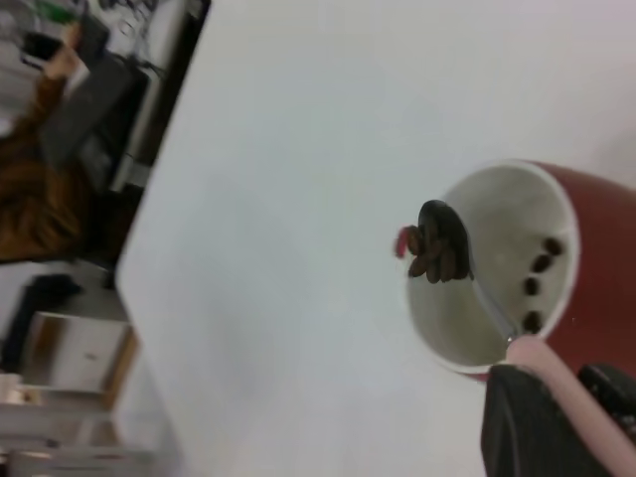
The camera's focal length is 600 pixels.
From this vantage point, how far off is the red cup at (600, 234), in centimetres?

20.1 cm or so.

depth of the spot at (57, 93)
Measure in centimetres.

Close to 211.4 cm.

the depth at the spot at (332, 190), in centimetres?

That's 46.7 cm.

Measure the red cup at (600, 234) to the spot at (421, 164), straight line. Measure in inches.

They're about 7.8 in apart.

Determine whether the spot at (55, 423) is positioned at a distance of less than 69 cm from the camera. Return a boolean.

false

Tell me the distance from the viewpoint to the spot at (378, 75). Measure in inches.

That's 17.8 in.

